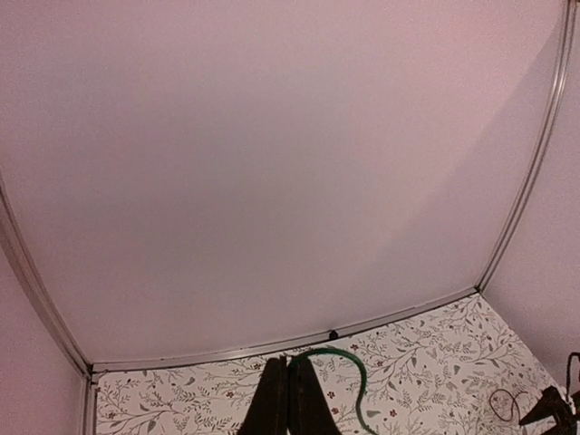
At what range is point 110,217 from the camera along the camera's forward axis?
0.425 metres

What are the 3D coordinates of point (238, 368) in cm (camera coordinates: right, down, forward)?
(-10.7, 34.3, 62.1)

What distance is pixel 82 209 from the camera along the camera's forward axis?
40.3 centimetres

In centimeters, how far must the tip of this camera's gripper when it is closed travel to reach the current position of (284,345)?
64.6

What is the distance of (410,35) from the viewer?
16.22 inches

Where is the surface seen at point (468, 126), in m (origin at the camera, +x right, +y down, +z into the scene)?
(0.369, -0.177, 0.540)

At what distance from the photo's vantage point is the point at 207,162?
1.420 feet

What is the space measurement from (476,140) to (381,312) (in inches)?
19.52

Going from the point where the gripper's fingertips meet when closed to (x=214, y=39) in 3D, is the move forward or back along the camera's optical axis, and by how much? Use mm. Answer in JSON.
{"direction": "forward", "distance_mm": 252}

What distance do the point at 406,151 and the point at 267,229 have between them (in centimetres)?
28.7

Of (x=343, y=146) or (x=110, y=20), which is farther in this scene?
(x=343, y=146)

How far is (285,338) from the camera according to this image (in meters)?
0.705

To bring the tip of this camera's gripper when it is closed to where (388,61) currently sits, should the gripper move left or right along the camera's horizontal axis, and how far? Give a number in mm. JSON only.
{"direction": "right", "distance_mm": 158}

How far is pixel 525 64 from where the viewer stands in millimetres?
501

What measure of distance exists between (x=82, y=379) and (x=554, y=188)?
1.293 meters

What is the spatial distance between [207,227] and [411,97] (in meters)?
0.405

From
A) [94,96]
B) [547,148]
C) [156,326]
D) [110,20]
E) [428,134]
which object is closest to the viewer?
[110,20]

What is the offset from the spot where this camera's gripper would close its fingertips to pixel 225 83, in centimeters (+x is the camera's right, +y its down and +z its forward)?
(-8.3, -22.4, 28.8)

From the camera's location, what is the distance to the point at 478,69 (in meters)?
0.478

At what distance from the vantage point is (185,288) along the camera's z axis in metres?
0.538

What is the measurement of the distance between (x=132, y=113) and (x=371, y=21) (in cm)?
36.4

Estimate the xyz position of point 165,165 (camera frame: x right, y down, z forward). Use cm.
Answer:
(-17.4, -6.8, 41.5)

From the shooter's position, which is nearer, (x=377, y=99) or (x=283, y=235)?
(x=377, y=99)

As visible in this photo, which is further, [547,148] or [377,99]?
[547,148]

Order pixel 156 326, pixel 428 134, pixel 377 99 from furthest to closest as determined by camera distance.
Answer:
1. pixel 156 326
2. pixel 428 134
3. pixel 377 99

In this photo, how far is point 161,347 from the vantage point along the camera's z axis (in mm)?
605

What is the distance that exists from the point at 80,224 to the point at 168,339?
0.323 m
